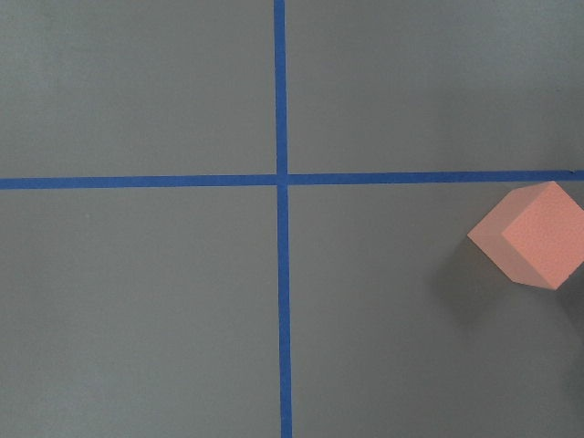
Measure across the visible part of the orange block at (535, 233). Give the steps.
True size ≈ 8.3 cm
Endpoints: (501, 199), (573, 271)
Apparent size = √((573 − 501)² + (271 − 199)²) = 102 px
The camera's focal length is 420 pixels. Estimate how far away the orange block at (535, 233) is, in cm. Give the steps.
Distance = focal length × true size ÷ apparent size = 420 × 8.3 ÷ 102 = 34.2 cm
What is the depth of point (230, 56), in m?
0.387
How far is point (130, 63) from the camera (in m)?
0.385
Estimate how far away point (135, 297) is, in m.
0.380
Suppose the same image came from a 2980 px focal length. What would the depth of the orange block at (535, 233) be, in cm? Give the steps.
Distance = focal length × true size ÷ apparent size = 2980 × 8.3 ÷ 102 = 242.5 cm
